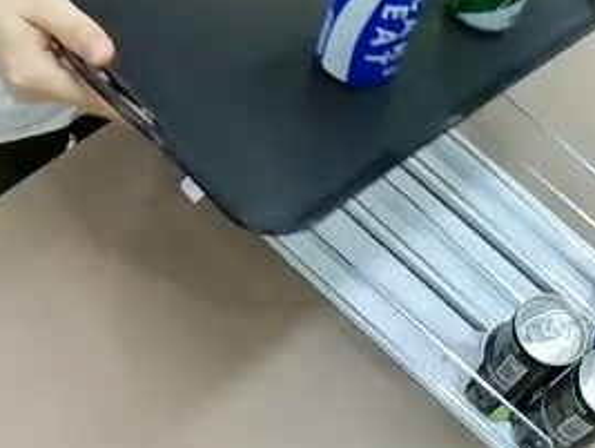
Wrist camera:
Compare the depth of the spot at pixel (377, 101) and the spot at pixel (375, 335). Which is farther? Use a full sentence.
Of the spot at pixel (377, 101) and the spot at pixel (375, 335), the more remote from the camera is the spot at pixel (375, 335).
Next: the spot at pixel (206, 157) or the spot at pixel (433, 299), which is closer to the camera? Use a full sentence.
Looking at the spot at pixel (206, 157) and the spot at pixel (433, 299), the camera sits closer to the spot at pixel (206, 157).
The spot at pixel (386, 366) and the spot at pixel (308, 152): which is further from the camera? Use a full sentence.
When the spot at pixel (386, 366) and the spot at pixel (308, 152) are compared by camera distance, the farther is the spot at pixel (386, 366).
